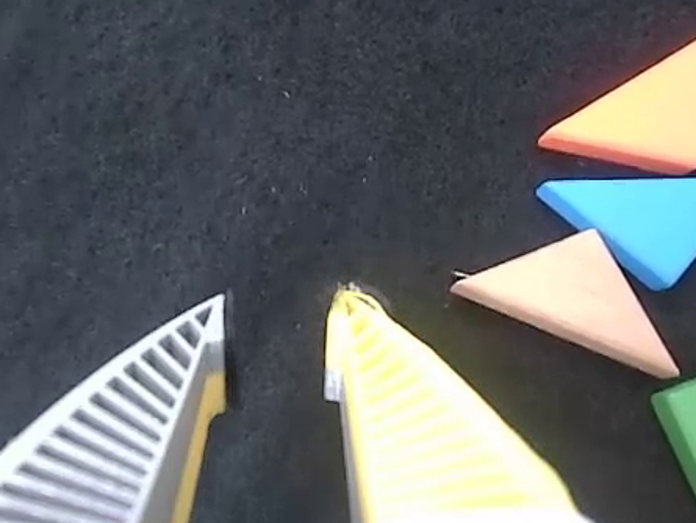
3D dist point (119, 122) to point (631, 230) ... 5 inches
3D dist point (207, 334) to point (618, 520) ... 4 inches
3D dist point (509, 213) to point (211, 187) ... 3 inches
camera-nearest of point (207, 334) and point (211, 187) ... Point (207, 334)
